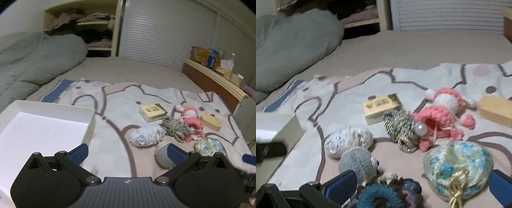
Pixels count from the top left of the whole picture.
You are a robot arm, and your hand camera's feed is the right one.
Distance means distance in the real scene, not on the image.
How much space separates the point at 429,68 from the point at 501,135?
1.115 ft

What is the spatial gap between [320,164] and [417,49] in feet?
1.957

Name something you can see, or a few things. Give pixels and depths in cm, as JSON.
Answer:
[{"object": "wooden oval case", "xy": [501, 111], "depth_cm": 30.0}, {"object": "grey knit ball", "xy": [360, 163], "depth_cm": 24.4}, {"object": "pink crochet doll", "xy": [442, 116], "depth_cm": 29.1}, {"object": "floral pouch", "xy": [457, 169], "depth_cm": 22.3}]

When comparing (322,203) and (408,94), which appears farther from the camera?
(408,94)

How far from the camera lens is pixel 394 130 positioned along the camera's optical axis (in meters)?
0.322

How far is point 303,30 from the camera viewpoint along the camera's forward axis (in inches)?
38.45

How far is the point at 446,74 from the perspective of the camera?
0.486 meters

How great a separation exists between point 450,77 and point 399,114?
7.98 inches

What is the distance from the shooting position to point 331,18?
1.069 metres

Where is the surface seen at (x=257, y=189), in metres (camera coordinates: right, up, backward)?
(-0.221, -0.132, -0.275)

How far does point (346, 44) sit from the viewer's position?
1089 mm

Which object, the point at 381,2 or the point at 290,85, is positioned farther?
the point at 381,2

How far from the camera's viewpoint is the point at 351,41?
1112 millimetres

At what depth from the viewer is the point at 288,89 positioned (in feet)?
2.241

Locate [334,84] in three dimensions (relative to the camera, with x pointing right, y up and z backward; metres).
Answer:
(-0.143, 0.057, -0.585)

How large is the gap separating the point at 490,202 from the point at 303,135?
0.362m

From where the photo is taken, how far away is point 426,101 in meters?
0.404

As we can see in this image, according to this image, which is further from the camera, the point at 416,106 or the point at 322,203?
the point at 416,106
